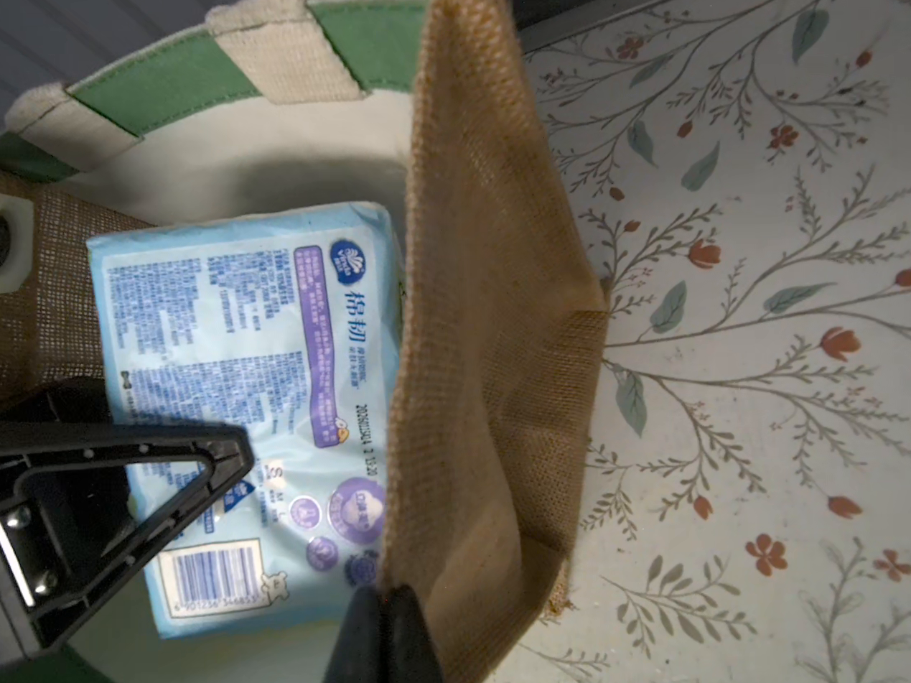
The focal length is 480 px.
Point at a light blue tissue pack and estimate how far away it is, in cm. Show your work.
Pixel: (250, 312)
Endpoints: (239, 218), (293, 622)
Apparent size = sqrt((293 - 239)^2 + (622 - 218)^2) = 408 px
Real size: about 13.0 cm
Depth = focal length * real size / apparent size = 480 * 13.0 / 408 = 15.3 cm
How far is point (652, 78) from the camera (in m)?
0.316
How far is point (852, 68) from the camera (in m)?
0.268
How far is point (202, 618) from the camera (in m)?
0.169
